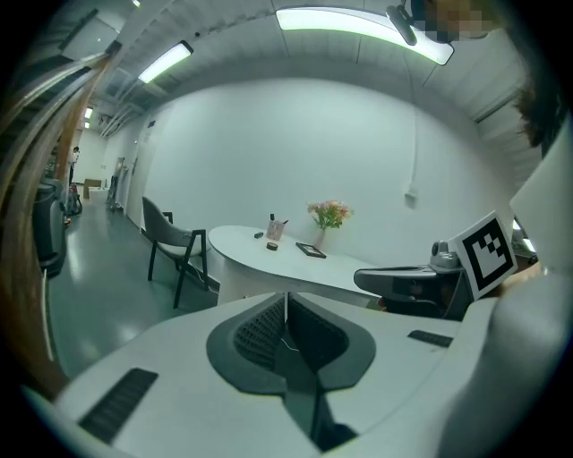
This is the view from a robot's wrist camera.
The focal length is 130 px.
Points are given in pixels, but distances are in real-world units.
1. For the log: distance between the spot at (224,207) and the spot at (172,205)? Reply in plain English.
The real-world distance between the spot at (224,207) and the spot at (172,205) is approximately 84.3 centimetres.
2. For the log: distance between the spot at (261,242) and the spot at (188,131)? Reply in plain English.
The real-world distance between the spot at (261,242) and the spot at (188,131) is approximately 178.2 centimetres.
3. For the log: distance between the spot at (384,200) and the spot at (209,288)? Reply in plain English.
The real-world distance between the spot at (384,200) and the spot at (209,288) is approximately 174.1 centimetres.
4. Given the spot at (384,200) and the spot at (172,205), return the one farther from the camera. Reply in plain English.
From the camera's viewpoint, the farther of the spot at (384,200) and the spot at (172,205) is the spot at (172,205).
